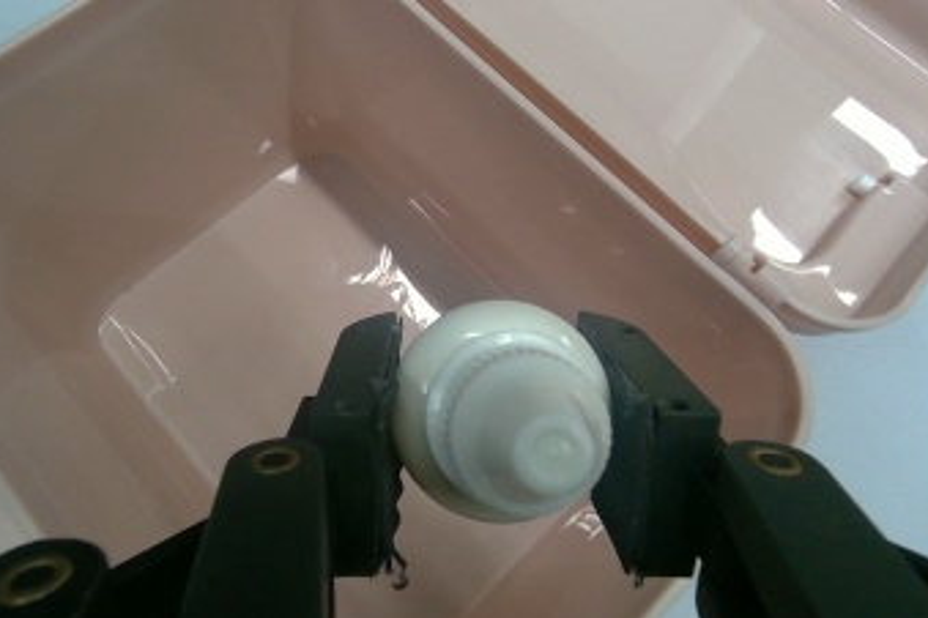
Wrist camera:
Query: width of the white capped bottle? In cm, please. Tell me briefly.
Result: Roughly 2.9 centimeters.
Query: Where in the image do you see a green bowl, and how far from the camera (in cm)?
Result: I can't tell, because I don't see any green bowl.
